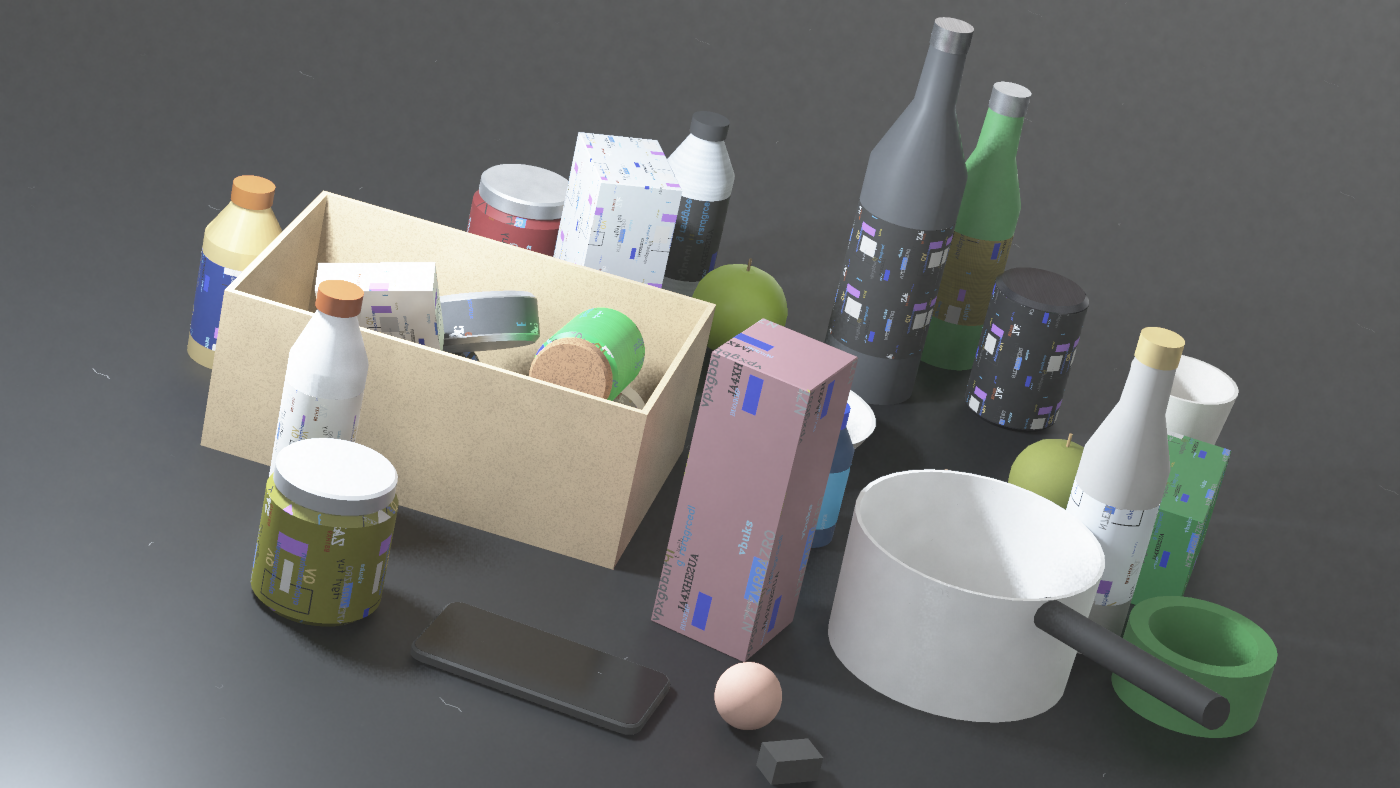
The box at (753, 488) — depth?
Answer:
215 centimeters
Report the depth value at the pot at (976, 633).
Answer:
215 centimeters
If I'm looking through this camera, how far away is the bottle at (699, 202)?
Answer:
264 centimeters
